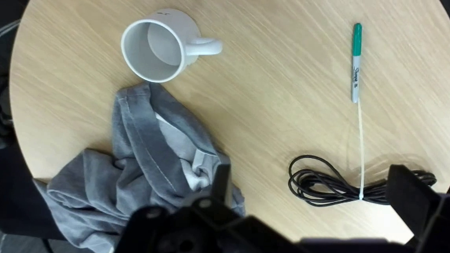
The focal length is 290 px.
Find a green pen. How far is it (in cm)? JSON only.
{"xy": [356, 63], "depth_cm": 49.4}
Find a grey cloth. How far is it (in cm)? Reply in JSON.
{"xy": [145, 157], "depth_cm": 55.0}
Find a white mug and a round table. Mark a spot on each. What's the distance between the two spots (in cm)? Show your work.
White mug: at (165, 47), depth ≈ 49.0 cm
Round table: at (267, 98), depth ≈ 53.7 cm
Gap in the image plane ≈ 19.2 cm
Depth gap = 53.7 − 49.0 = 4.7 cm
Total distance = √(gap in the image plane² + depth gap²) = √(19.2² + 4.7²) = 19.8 cm
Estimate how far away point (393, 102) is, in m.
0.53
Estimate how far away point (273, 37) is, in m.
0.48
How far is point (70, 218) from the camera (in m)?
0.66
